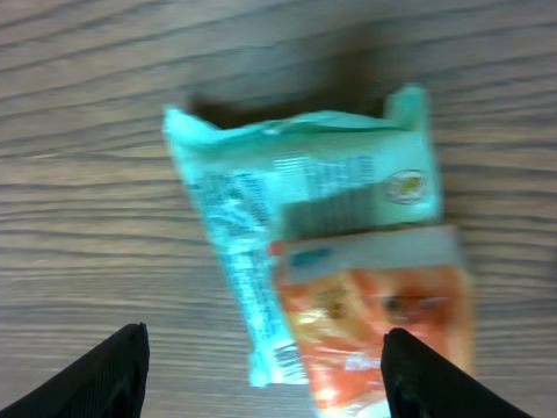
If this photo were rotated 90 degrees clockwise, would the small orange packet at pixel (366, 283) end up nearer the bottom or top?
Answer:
bottom
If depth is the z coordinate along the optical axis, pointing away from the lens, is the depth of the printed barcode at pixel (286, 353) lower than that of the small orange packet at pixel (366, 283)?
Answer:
no
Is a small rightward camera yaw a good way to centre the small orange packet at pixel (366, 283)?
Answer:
yes
